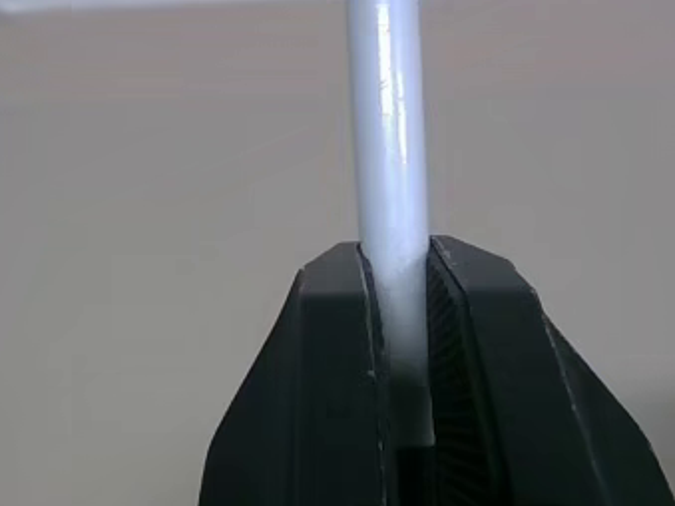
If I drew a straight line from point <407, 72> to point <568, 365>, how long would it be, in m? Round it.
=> Straight line: 0.04 m.
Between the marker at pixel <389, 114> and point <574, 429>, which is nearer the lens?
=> Point <574, 429>, it seems.
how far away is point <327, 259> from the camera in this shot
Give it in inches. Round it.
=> The depth is 4 in.
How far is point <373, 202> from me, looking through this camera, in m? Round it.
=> The depth is 0.09 m.
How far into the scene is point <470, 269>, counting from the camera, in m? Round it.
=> It's about 0.08 m away.
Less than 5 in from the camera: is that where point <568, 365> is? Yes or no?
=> yes
